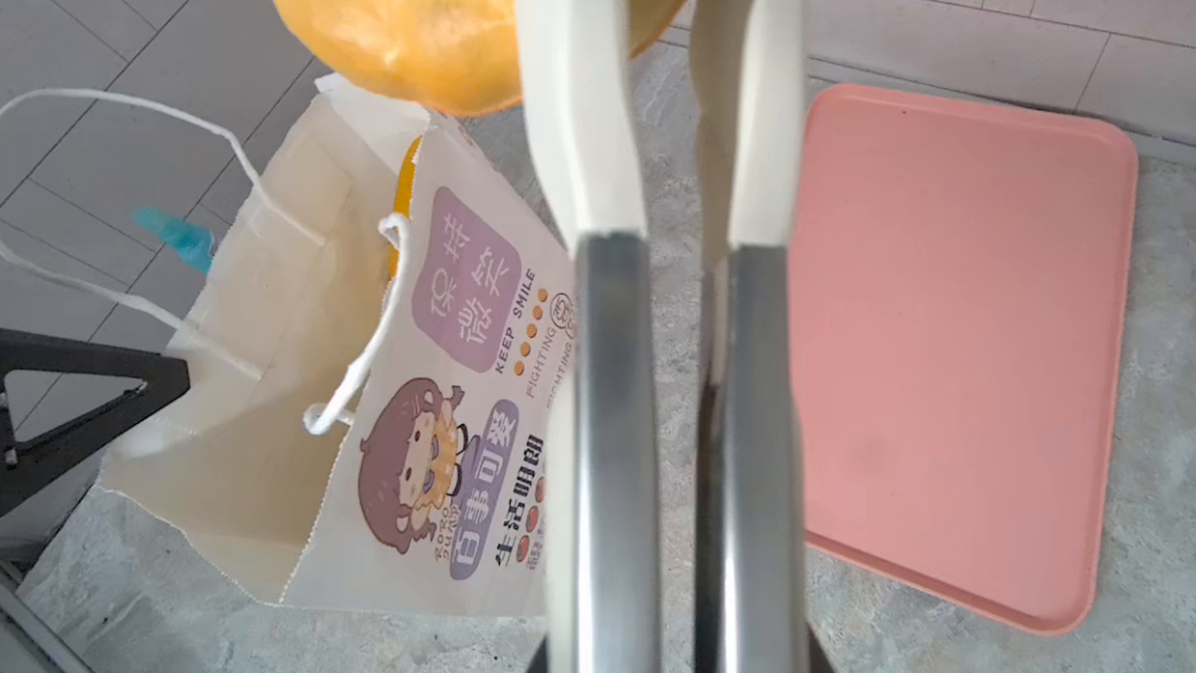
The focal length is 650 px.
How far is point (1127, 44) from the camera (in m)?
0.508
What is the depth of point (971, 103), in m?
0.568
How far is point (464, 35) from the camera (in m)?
0.091
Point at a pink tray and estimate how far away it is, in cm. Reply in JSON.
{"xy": [959, 257], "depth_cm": 51.9}
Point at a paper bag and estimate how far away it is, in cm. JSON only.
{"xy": [393, 514], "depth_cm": 29.1}
